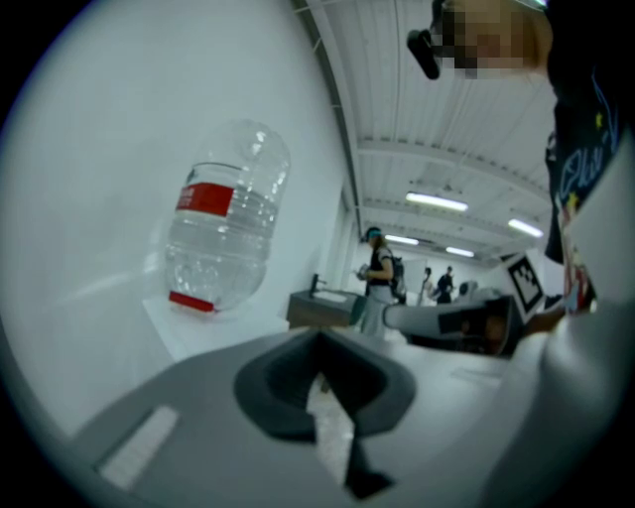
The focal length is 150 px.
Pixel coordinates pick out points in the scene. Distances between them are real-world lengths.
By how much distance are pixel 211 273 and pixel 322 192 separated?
1.358 m

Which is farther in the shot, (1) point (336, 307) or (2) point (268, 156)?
(1) point (336, 307)

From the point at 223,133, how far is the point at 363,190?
3.293 m

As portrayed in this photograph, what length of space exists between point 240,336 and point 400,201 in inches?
149.51

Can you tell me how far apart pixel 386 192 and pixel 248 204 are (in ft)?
11.051

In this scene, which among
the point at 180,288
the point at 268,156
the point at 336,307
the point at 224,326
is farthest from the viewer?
the point at 336,307

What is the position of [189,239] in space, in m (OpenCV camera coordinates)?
(-0.221, -0.024, 0.209)

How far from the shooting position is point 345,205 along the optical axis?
3.404 m

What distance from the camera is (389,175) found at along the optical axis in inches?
93.67

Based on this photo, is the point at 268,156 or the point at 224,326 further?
the point at 268,156

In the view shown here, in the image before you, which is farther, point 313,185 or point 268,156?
point 313,185

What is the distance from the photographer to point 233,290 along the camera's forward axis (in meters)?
0.271

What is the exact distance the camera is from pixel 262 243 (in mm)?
318

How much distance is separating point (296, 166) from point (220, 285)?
35.38 inches

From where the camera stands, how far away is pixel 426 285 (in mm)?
3498

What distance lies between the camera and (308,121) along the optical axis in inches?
35.15

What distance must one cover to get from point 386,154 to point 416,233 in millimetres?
3680

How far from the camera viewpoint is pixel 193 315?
233mm

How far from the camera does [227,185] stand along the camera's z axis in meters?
0.232

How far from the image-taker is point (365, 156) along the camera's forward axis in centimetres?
209.7

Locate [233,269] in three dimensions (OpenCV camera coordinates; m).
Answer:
(-0.160, 0.030, 0.259)

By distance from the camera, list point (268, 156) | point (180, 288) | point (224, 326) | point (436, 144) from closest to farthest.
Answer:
point (180, 288), point (224, 326), point (268, 156), point (436, 144)

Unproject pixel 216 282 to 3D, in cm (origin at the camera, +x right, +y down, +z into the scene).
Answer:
(-18.4, 5.2, 23.8)
